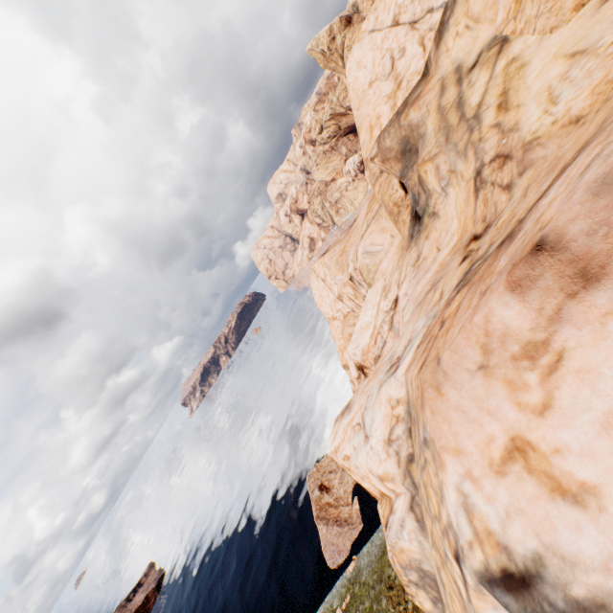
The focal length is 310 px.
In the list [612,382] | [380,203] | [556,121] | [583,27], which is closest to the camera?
[612,382]

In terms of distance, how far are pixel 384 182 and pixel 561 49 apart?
40.2 feet

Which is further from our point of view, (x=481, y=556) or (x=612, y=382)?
(x=481, y=556)

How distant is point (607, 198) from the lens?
9.07ft

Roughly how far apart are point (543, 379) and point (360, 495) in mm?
40829

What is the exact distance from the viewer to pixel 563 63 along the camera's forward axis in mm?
7031

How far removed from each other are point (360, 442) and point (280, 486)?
2121 inches

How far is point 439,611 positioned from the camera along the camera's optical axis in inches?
256

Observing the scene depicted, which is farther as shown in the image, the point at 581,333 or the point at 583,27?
the point at 583,27

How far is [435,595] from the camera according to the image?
655 cm

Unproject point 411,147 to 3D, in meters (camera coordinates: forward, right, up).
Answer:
(13.94, 4.77, 7.25)

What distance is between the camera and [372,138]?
22016 millimetres

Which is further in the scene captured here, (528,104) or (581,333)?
(528,104)

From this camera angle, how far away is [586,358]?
2.62 meters

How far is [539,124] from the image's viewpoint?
679cm

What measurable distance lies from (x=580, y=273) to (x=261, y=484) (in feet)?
231

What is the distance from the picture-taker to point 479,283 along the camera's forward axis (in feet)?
15.2

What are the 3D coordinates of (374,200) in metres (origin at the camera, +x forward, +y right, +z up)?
(23.73, 5.23, 8.20)

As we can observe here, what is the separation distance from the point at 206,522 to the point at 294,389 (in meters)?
40.0

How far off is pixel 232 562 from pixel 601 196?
71.2 meters

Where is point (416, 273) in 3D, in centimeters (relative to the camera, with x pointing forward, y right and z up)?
(1287, 460, 139)

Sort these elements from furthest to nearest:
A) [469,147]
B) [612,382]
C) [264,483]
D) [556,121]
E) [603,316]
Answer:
[264,483], [469,147], [556,121], [603,316], [612,382]

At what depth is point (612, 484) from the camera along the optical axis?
226 cm
